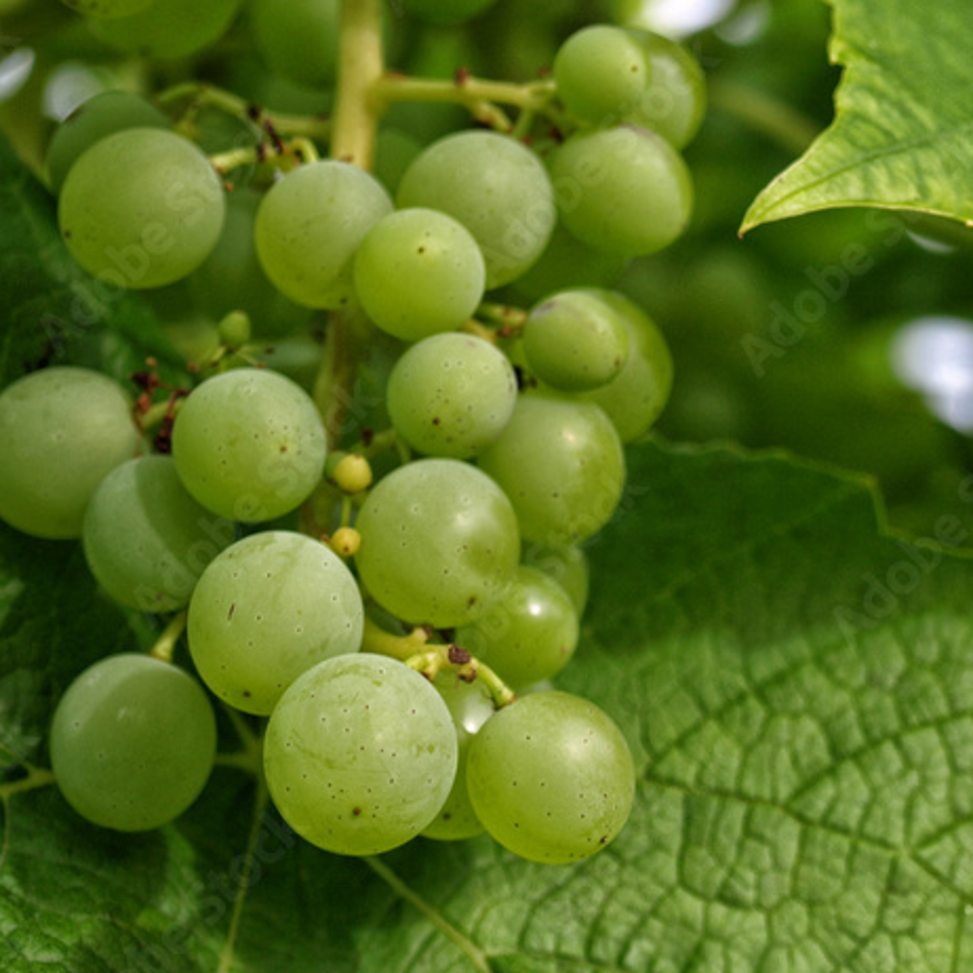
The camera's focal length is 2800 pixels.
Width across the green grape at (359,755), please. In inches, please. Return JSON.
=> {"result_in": 0.6}
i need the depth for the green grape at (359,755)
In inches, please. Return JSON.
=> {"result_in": 8.9}
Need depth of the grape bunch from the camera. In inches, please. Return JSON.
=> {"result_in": 9.8}
